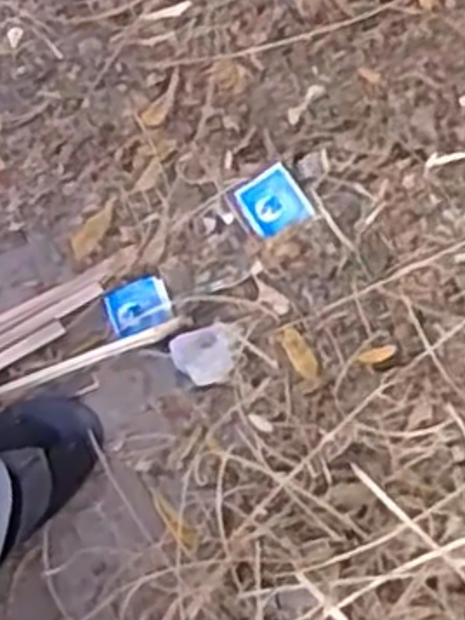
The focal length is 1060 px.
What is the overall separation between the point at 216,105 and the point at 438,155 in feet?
0.752

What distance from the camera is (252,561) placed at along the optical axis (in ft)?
2.880

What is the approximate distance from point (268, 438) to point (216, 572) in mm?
131

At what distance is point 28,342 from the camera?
99.4 cm

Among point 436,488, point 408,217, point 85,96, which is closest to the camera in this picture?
point 436,488

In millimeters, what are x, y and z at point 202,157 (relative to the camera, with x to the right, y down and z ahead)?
(-31, -152, 1064)

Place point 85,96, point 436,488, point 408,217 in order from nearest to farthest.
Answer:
point 436,488 → point 408,217 → point 85,96

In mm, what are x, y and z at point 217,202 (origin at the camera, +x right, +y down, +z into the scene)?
(-15, -105, 1038)

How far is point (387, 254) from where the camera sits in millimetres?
996

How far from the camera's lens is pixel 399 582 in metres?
0.854

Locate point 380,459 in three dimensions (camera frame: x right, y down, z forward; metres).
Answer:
(0.128, 0.129, 0.908)

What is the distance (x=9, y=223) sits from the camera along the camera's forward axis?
1061mm

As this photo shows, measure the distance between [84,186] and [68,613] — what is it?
42.8cm

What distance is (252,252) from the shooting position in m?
1.023

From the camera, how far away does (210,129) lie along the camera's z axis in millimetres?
1072

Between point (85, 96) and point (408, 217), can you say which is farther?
point (85, 96)

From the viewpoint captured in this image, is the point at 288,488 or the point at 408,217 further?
the point at 408,217

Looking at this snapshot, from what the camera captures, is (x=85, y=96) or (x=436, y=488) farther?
(x=85, y=96)

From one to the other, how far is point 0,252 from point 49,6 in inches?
11.45

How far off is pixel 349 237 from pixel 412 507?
0.879ft

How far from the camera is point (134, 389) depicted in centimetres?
97.9

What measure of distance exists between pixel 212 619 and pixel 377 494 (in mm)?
175

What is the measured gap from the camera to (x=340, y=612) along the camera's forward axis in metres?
0.849
